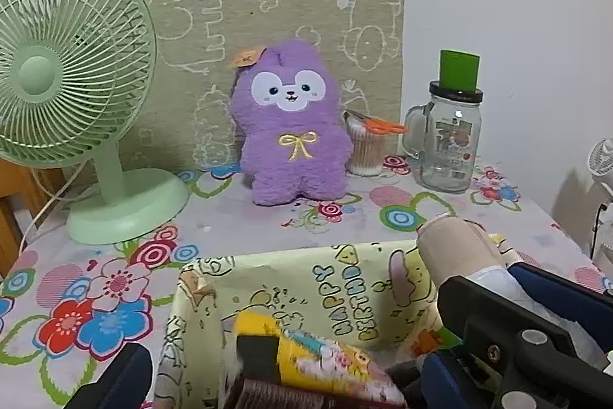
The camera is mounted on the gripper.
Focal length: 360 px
Of the two, the plush at pixel column 285, row 99 and the pale yellow cartoon-print fabric bin at pixel column 334, row 292, the farther is the plush.
Relative to the camera, the yellow cartoon snack pack at pixel column 282, row 376 sits at a depth of 12.2 cm.
The width across the plush at pixel column 285, row 99 works out to 12.2 cm.
